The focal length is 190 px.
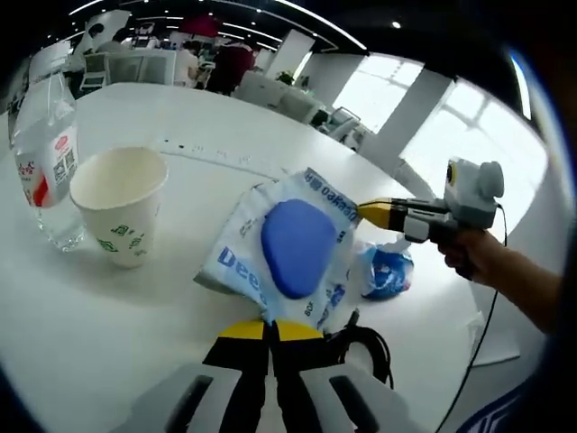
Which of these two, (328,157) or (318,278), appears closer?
(318,278)

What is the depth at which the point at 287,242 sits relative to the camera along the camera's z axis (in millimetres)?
148

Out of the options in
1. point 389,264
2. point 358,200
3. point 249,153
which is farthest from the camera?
point 358,200

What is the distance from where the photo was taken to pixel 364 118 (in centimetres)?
256.4

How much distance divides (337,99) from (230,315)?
4.183m

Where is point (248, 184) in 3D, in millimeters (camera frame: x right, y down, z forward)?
(-46, -62, 266)

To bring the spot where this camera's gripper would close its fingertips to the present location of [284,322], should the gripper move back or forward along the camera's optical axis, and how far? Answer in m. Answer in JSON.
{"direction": "back", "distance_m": 0.025}

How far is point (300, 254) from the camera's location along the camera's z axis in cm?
14.8

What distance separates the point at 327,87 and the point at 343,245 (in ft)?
14.841

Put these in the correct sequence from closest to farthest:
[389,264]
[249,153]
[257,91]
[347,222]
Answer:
[347,222], [389,264], [249,153], [257,91]

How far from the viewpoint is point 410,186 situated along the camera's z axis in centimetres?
167.6

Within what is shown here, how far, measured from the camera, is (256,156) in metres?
0.325

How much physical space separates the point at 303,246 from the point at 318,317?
0.059 m

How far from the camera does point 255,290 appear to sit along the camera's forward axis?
112mm

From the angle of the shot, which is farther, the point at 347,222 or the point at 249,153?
the point at 249,153

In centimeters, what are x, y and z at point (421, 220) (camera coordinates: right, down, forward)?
(14.5, -0.7, 15.8)

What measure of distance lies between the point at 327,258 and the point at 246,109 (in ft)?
1.751

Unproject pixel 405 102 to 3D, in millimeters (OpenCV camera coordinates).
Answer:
(1727, -1738, 1795)

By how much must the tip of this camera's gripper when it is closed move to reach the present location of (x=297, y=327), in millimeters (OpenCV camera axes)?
(11, 3, -31)

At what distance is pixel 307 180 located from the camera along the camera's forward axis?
19.8 cm

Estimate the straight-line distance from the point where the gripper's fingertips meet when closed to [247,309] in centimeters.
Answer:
4.8

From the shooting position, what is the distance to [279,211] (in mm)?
162

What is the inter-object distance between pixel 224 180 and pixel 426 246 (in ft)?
1.717

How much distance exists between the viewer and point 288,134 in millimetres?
464

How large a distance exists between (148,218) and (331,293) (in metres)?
0.152

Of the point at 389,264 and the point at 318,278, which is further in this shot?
the point at 389,264

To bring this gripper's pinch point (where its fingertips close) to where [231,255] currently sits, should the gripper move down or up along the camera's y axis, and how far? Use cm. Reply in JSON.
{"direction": "up", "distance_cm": 3.3}
